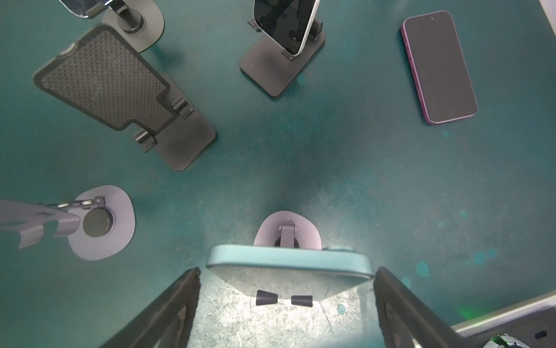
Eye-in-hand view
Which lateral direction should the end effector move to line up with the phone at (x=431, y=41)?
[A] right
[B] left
A
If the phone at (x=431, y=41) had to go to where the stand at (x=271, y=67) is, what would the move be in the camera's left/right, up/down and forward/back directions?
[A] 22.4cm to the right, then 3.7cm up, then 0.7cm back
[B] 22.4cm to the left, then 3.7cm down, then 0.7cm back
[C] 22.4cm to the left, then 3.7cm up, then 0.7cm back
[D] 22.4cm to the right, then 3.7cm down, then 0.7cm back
B
